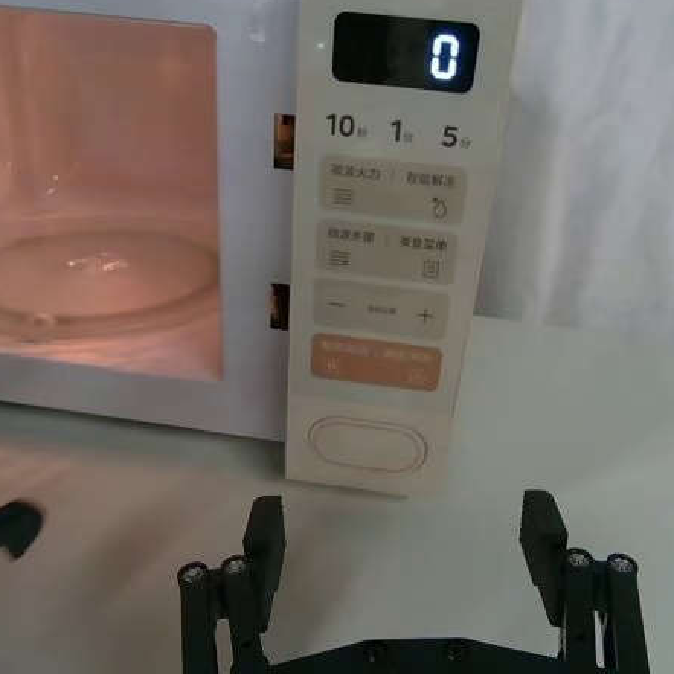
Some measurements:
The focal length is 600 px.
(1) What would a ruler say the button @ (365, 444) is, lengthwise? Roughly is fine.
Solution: It's about 58 mm long.
